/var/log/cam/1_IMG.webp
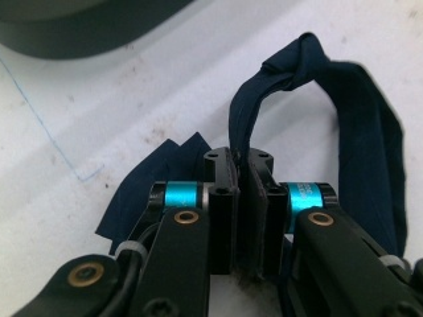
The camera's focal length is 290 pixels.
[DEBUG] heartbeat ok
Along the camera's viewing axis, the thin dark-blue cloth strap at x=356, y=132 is 11 centimeters out.
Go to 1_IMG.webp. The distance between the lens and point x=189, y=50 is 15 centimeters.
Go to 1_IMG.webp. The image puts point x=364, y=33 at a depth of 15 centimeters.
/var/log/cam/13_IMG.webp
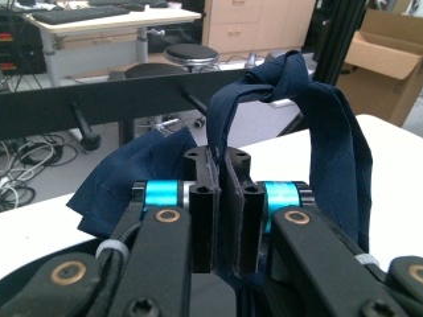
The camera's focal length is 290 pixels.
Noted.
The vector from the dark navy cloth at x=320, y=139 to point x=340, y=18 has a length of 134 centimeters.
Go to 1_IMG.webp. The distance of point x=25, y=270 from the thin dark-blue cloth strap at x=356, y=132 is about 15 centimeters.
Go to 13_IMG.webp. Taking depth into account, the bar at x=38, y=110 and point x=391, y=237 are 39 centimeters apart.
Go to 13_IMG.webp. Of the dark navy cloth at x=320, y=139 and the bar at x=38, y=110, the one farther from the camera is the bar.
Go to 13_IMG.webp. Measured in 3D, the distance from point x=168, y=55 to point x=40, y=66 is 145 centimeters.
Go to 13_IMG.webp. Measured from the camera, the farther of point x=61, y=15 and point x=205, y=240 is point x=61, y=15.
